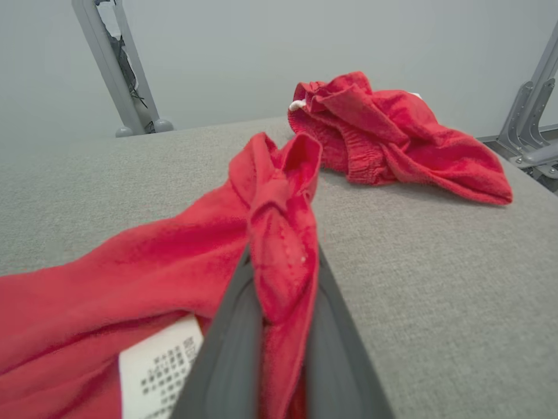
At what distance from the camera does the spot at (379, 213) appear (cm)?
Answer: 20.3
Not the pixel distance, the real one: how far is the spot at (554, 351) from the spot at (128, 248) (cm)?
Answer: 21.7
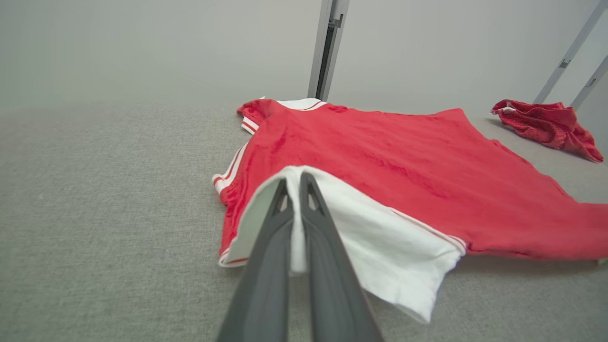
At what distance from the camera does the spot at (166, 141) appear (cm)?
Answer: 27.0
Not the pixel distance, the real one: how far is the spot at (174, 148) from the spot at (199, 274) (cm)?
Answer: 16.5
